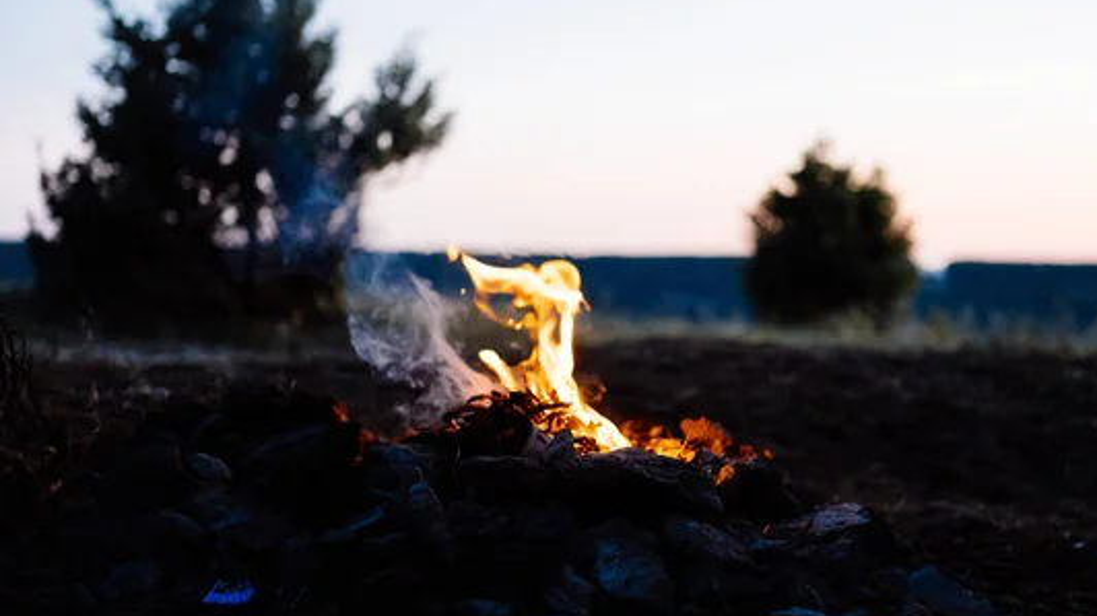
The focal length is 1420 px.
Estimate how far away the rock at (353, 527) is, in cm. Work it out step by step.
Edge pixels: (321, 542), (385, 510)
Physical size ≈ 31.5 cm
Size in pixels = sqrt((385 - 321)^2 + (542 - 510)^2) = 72 px
Distance = focal length * physical size / size in pixels = 1420 * 31.5 / 72 = 621.2 cm
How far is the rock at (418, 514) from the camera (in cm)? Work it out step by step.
Edge pixels: (403, 489), (447, 549)
Physical size ≈ 32.5 cm
Size in pixels = sqrt((447 - 403)^2 + (549 - 489)^2) = 74 px
Distance = focal length * physical size / size in pixels = 1420 * 32.5 / 74 = 623.6 cm
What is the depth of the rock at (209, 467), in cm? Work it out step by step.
Edge pixels: (186, 459), (232, 477)
Physical size ≈ 24.1 cm
Size in pixels = sqrt((232 - 186)^2 + (477 - 459)^2) = 49 px
Distance = focal length * physical size / size in pixels = 1420 * 24.1 / 49 = 698.4 cm
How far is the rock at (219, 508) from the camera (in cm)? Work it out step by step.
Edge pixels: (200, 485), (243, 524)
Physical size ≈ 27.0 cm
Size in pixels = sqrt((243 - 200)^2 + (524 - 485)^2) = 58 px
Distance = focal length * physical size / size in pixels = 1420 * 27.0 / 58 = 661.0 cm
